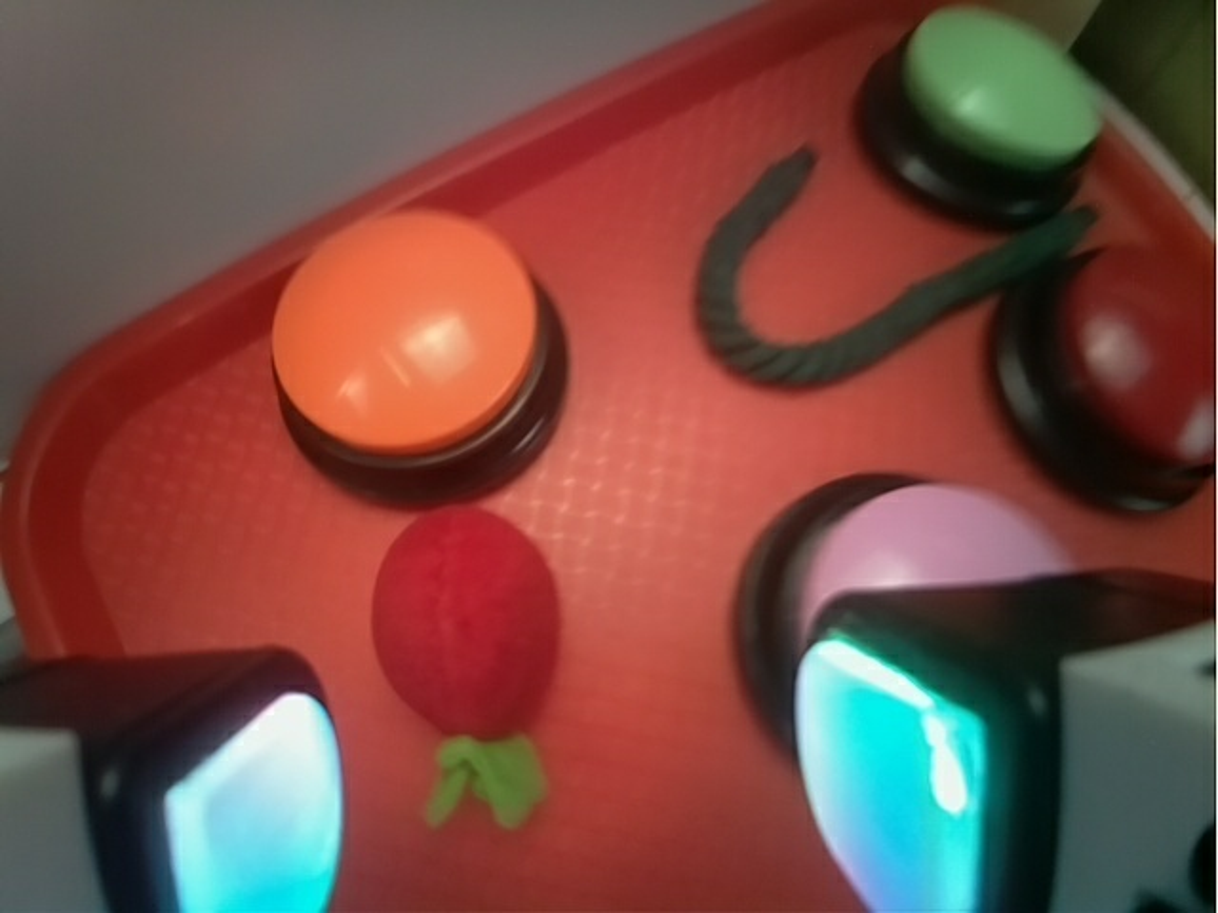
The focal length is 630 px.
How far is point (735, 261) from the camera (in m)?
0.197
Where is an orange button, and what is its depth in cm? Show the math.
Pixel: (404, 354)
Endpoints: (273, 333), (539, 333)
Size in the image = 539 − 273 = 266 px
True size ≈ 6.9 cm
Depth = focal length × true size ÷ size in the image = 630 × 6.9 ÷ 266 = 16.3 cm
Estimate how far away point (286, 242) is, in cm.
19.4
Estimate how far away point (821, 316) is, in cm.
19.8
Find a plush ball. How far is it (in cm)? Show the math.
Pixel: (467, 621)
Endpoints: (465, 506), (465, 735)
Size in the image = 735 − 506 = 229 px
True size ≈ 5.1 cm
Depth = focal length × true size ÷ size in the image = 630 × 5.1 ÷ 229 = 14.0 cm
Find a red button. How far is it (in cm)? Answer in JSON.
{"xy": [1127, 364], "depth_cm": 16.5}
